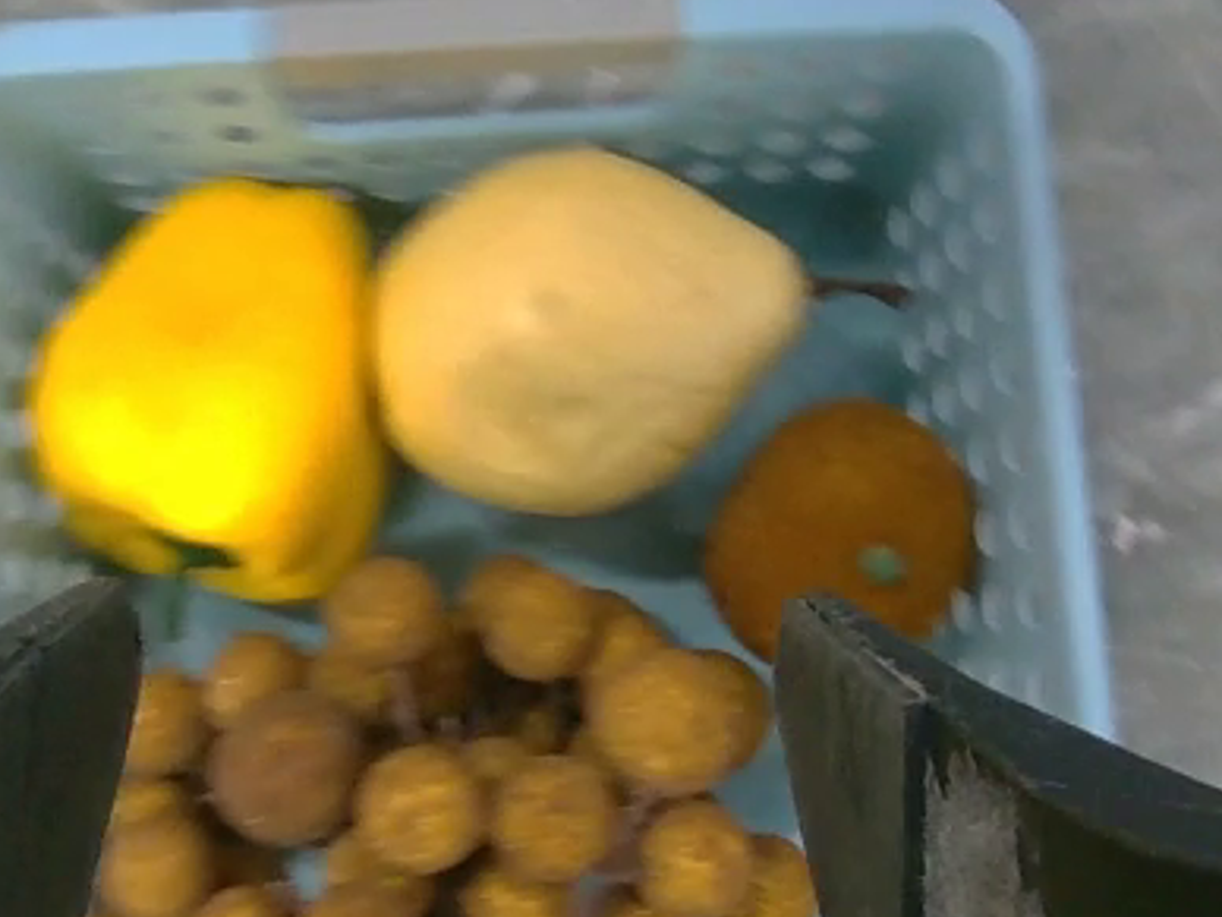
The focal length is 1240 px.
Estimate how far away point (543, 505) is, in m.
0.26
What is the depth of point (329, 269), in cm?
25.5
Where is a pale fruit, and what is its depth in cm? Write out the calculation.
Pixel: (581, 313)
Opposite edges: (438, 477), (686, 183)
Span in the image = √((686 − 438)² + (477 − 183)²) = 385 px
True span ≈ 7.7 cm
Distance from the camera = focal length × true span / span in the image = 1240 × 7.7 / 385 = 24.8 cm
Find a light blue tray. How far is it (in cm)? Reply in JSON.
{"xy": [867, 111], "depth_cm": 25.9}
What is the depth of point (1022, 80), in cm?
22.9
